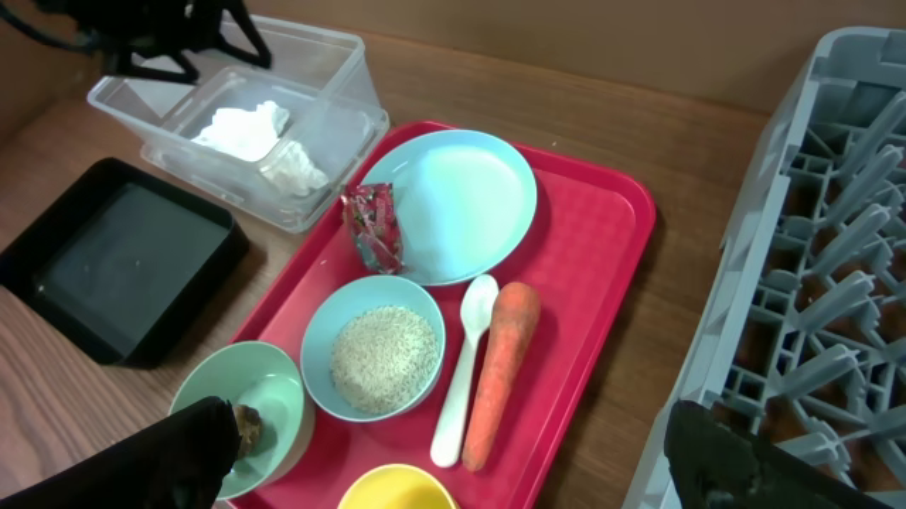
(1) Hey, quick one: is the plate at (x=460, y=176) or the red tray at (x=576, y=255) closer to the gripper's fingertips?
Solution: red tray
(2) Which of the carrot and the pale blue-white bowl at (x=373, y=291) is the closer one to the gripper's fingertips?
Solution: carrot
